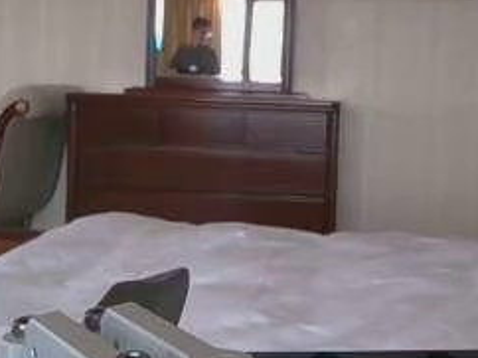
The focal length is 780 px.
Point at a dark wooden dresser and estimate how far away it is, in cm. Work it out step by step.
Location: (174, 155)
Edge pixels: (69, 152), (337, 165)
Apparent size = √((337 - 69)² + (165 - 152)²) = 268 px
True size ≈ 112.9 cm
Depth = focal length × true size / apparent size = 780 × 112.9 / 268 = 328.6 cm
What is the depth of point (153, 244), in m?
1.514
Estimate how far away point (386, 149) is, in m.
3.733
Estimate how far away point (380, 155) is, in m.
3.733
